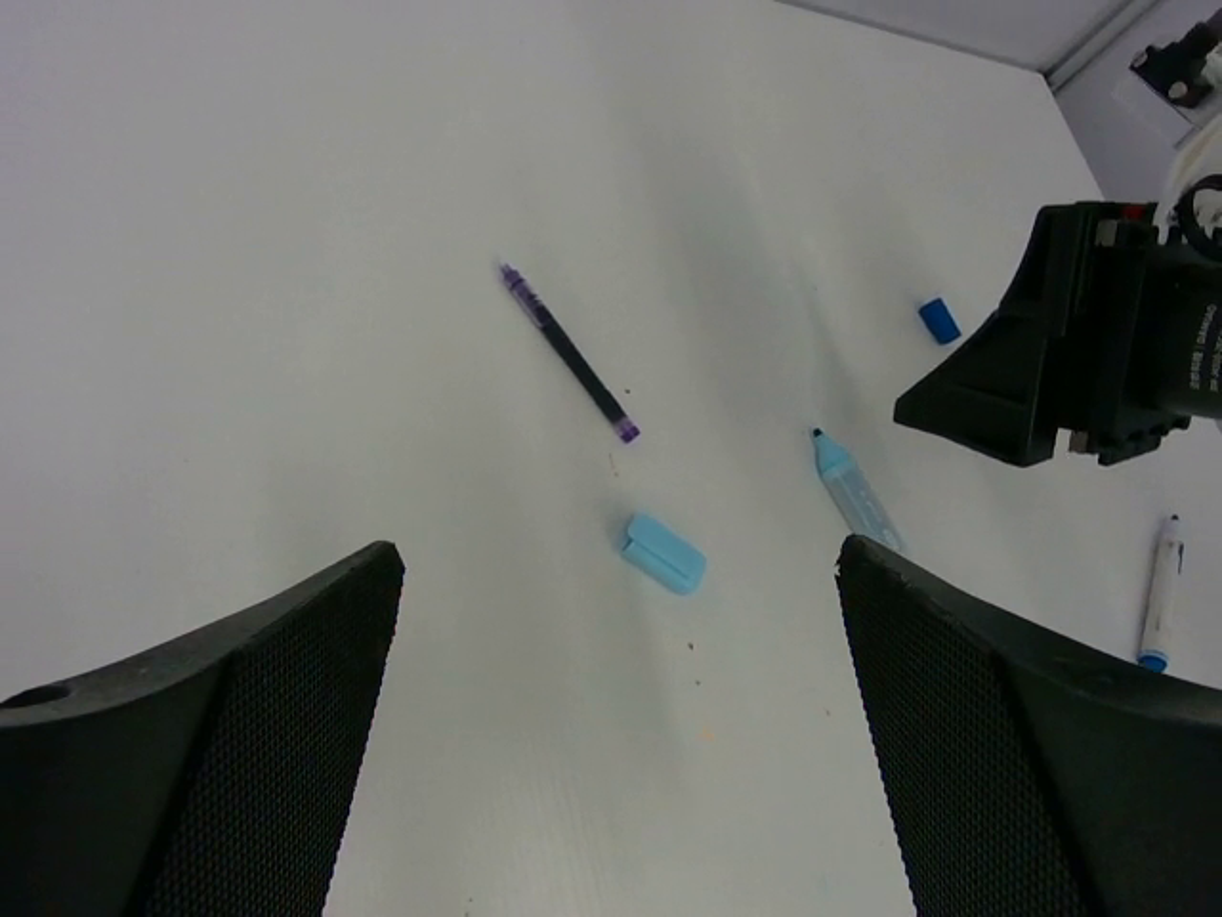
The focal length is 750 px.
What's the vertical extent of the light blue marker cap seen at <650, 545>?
around 0.6 inches
